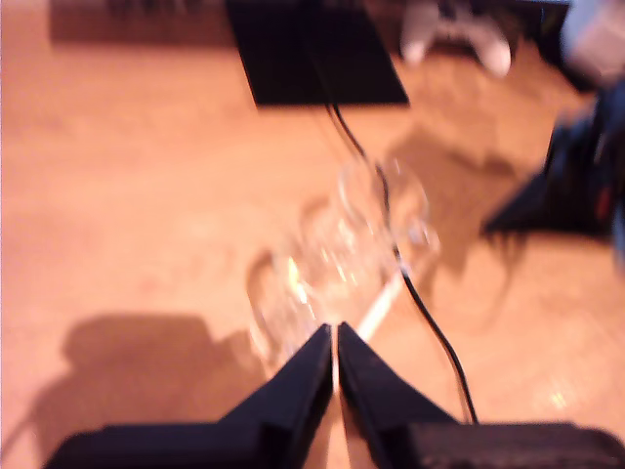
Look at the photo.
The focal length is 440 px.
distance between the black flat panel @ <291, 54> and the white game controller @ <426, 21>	18.1 cm
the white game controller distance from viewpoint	55.1 cm
